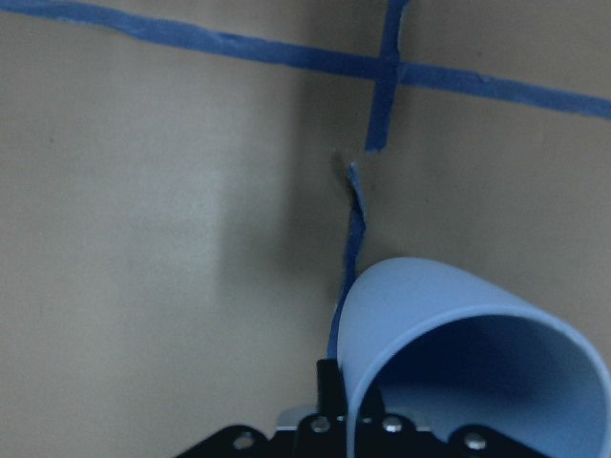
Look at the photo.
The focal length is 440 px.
- Which object, the spot at pixel column 564, row 435 or the spot at pixel column 209, row 222, has more distance to the camera?
- The spot at pixel column 209, row 222 is further.
- depth from camera for the spot at pixel column 273, row 144
No need to be exact.
- Roughly 21 cm.
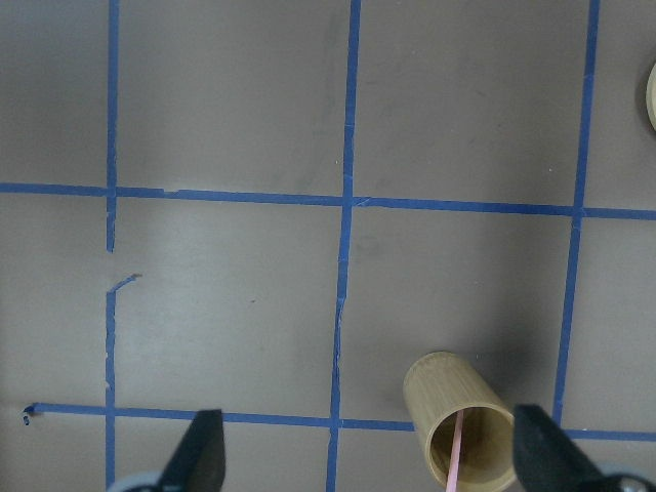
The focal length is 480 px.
- depth from camera for the spot at pixel column 103, row 202
No need to be exact.
- Roughly 50 cm.
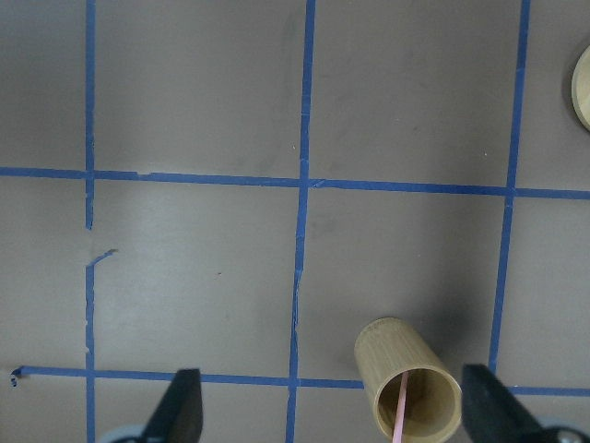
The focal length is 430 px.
- depth from camera for the spot at pixel column 206, row 101
No need to be exact.
- Roughly 48 cm.
